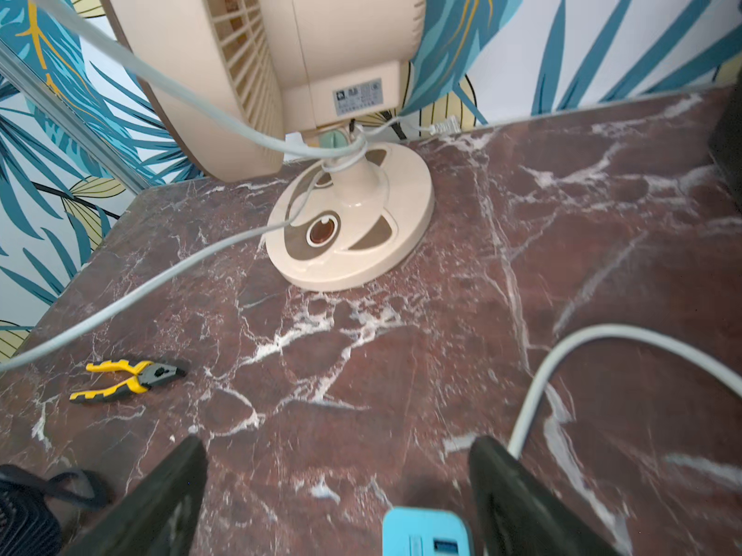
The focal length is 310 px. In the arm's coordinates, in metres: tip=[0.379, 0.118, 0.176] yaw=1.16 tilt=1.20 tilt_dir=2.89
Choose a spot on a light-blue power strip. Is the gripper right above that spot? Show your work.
Light-blue power strip: pixel (422, 531)
Going straight down, the gripper lands at: (418, 506)
Gap right in the image ≈ 0.001 m
Gap up in the image ≈ -0.012 m
Image right, in the arm's axes = (cos(yaw), sin(yaw)) = (cos(1.16), sin(1.16)) = (0.399, 0.917)
Image up, in the arm's axes = (-sin(yaw), cos(yaw)) = (-0.917, 0.399)
Move = gap right × image right + gap up × image up = 0.001 × (0.399, 0.917) + (-0.012) × (-0.917, 0.399) = (0.011, -0.004) m
Goal = tip + move = (0.379, 0.118) + (0.011, -0.004) = (0.390, 0.114) m
Distance to move = √(0.011² + (-0.004)²) = 0.012 m
Lined up (within 0.02 m)? 0.012 < 0.02, so yes
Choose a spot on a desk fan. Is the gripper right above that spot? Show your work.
Desk fan: pixel (295, 64)
Going straight down, the gripper lands at: (418, 506)
Gap right in the image ≈ -0.022 m
Gap up in the image ≈ 0.237 m
Image right, in the arm's axes = (cos(yaw), sin(yaw)) = (cos(1.16), sin(1.16)) = (0.399, 0.917)
Image up, in the arm's axes = (-sin(yaw), cos(yaw)) = (-0.917, 0.399)
Move = gap right × image right + gap up × image up = -0.022 × (0.399, 0.917) + 0.237 × (-0.917, 0.399) = (-0.226, 0.074) m
Goal = tip + move = (0.379, 0.118) + (-0.226, 0.074) = (0.153, 0.192) m
Distance to move = √((-0.226)² + 0.074²) = 0.238 m
Lined up (within 0.02 m)? 0.238 ≥ 0.02, so no
